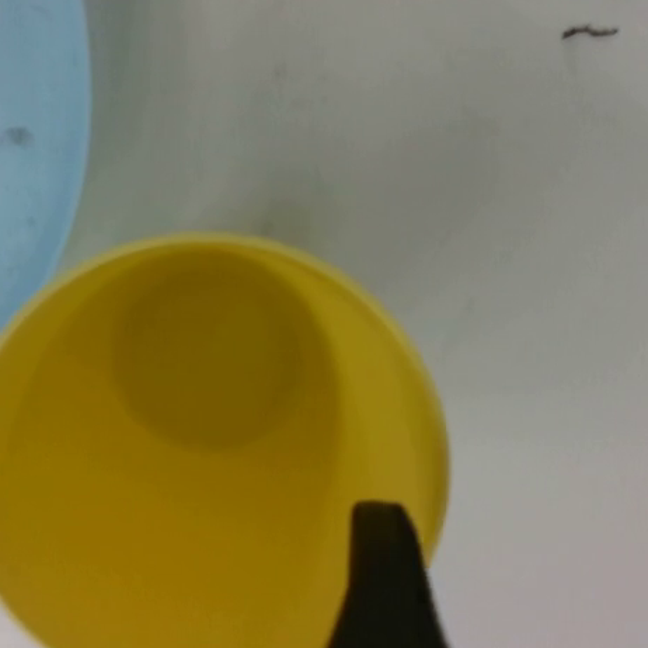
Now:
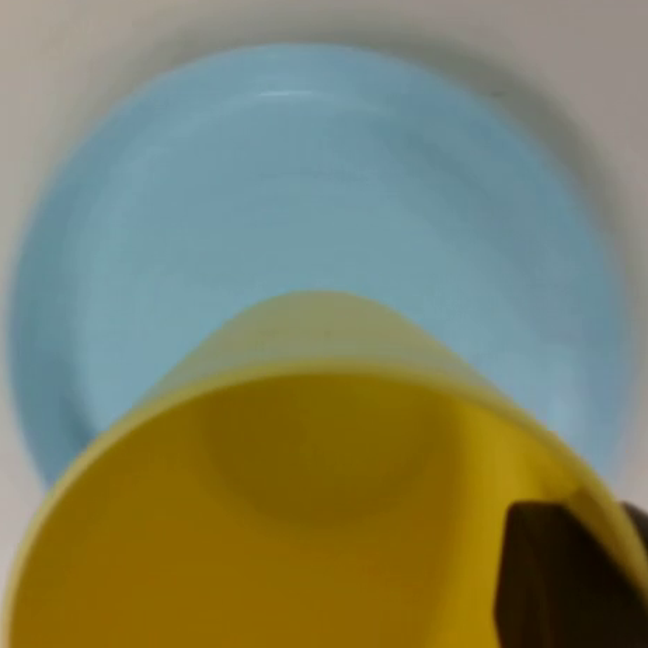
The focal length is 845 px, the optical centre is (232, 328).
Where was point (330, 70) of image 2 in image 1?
out of view
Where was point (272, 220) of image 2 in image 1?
out of view
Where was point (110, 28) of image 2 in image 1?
out of view
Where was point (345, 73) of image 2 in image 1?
out of view
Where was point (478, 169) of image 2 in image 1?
out of view
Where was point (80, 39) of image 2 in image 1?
out of view
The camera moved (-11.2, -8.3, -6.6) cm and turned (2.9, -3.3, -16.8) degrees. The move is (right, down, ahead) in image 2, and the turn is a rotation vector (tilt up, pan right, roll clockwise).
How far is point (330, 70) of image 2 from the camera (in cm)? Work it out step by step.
In image 1: out of view, so can't triangulate
Depth ~ 28.8 cm
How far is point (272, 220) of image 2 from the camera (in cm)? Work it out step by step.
In image 1: out of view, so can't triangulate
Depth ~ 29.4 cm
